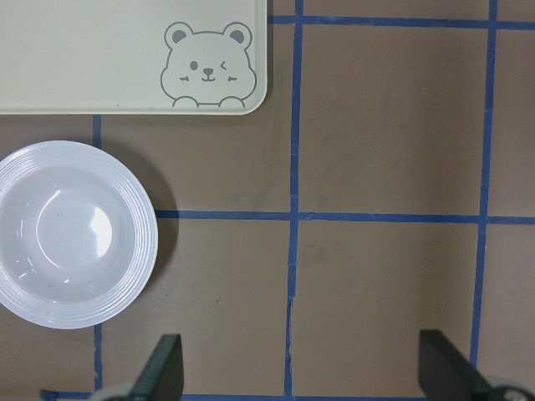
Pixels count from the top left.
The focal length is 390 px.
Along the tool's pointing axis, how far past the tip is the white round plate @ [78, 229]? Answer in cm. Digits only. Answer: 32.1
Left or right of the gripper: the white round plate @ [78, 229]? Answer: left
